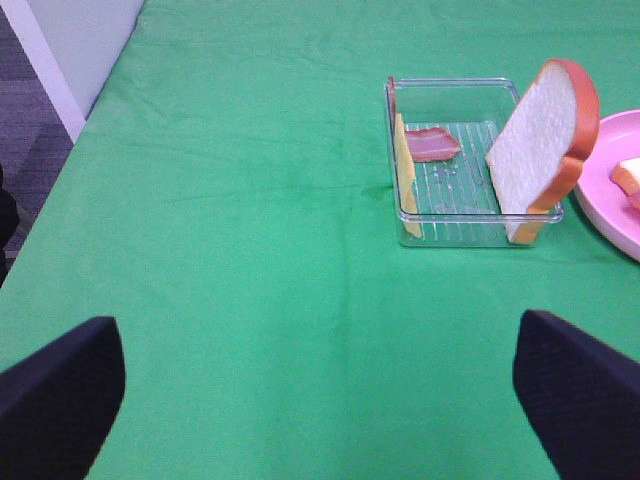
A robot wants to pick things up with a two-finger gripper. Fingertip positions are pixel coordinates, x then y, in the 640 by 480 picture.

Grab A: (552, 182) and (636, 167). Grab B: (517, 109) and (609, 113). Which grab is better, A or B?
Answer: B

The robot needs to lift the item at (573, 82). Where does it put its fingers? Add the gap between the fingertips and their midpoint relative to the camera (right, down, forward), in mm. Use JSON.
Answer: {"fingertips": [[377, 143], [417, 159]], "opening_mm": 40, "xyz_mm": [72, -61, 452]}

